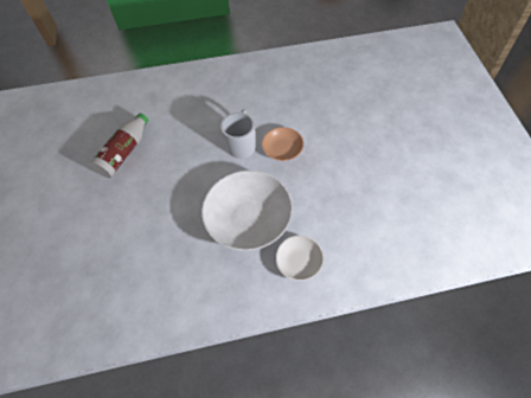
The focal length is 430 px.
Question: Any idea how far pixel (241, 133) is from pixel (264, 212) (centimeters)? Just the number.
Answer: 22

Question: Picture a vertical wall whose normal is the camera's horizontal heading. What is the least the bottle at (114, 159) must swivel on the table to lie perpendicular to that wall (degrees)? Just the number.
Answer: 31

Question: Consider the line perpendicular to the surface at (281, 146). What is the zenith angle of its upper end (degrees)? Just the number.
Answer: 0

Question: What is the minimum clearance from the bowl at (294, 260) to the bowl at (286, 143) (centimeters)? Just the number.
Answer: 20

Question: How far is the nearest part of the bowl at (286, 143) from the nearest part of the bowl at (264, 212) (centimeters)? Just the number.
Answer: 6

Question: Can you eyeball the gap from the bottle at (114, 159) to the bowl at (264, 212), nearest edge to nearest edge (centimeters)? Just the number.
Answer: 24

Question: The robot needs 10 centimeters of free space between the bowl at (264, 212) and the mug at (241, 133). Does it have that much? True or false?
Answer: false

